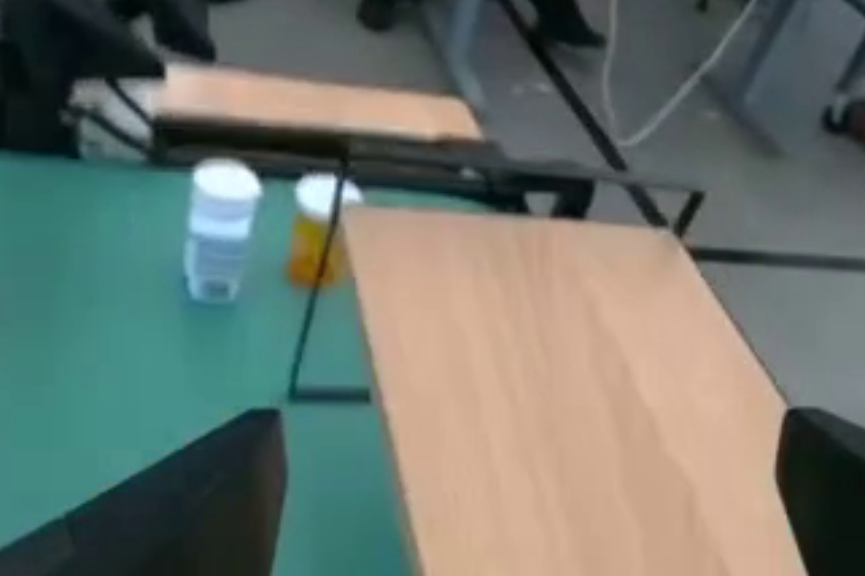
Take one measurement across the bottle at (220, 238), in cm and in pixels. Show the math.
Actual span ≈ 9.3 cm
Endpoints: (213, 303), (229, 158)
Span in pixels = √((229 - 213)² + (303 - 158)²) = 146 px
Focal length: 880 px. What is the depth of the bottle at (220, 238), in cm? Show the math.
Depth = focal length × actual span / span in pixels = 880 × 9.3 / 146 = 56.1 cm
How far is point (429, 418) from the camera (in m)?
0.34
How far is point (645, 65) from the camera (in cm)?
317.6
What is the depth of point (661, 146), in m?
2.79
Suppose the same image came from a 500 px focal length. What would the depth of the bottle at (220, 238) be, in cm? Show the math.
Depth = focal length × actual span / span in pixels = 500 × 9.3 / 146 = 31.8 cm
